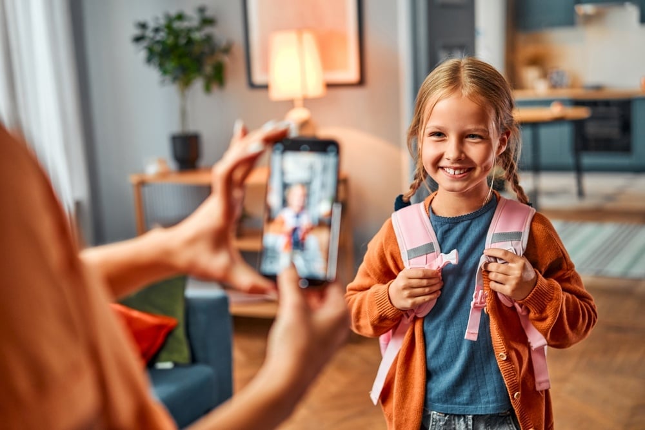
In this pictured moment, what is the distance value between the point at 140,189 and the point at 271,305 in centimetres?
89

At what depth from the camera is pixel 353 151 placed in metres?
3.66

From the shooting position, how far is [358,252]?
3760 millimetres

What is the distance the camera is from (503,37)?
7730 millimetres

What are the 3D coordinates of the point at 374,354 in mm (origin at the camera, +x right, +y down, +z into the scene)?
(231, 619, 3318)

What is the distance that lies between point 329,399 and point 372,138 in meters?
1.31

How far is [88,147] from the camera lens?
4203mm

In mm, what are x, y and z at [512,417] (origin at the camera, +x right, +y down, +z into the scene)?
(297, 316, 1166)

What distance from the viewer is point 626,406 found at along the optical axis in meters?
2.78

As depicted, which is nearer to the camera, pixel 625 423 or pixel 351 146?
pixel 625 423

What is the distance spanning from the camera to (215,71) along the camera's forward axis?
12.4 ft

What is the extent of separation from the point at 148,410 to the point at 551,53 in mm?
7873

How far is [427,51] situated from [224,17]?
110 centimetres

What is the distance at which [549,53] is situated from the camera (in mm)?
7652

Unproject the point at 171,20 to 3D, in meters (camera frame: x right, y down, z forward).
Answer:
(-0.74, -0.95, 3.65)

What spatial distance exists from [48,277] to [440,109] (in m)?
0.88

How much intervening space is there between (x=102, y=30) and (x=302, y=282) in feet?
12.8

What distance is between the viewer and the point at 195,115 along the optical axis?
13.1 ft

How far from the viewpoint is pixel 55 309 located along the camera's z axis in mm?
312

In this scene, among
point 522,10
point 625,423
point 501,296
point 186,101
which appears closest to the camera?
point 501,296

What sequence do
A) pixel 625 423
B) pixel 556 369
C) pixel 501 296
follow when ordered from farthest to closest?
pixel 556 369 → pixel 625 423 → pixel 501 296

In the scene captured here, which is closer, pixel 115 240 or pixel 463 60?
pixel 463 60

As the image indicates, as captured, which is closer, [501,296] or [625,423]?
[501,296]
